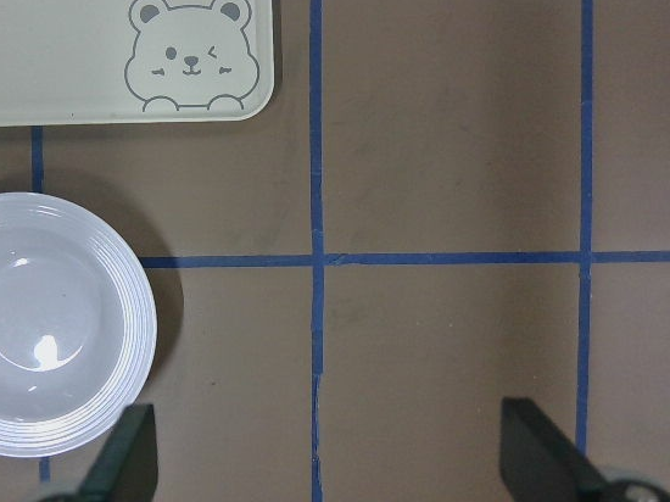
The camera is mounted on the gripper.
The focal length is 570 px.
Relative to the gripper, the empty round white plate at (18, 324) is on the left.
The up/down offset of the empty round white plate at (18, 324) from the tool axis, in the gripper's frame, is 80 millimeters down.
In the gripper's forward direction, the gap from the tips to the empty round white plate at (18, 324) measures 327 millimeters.
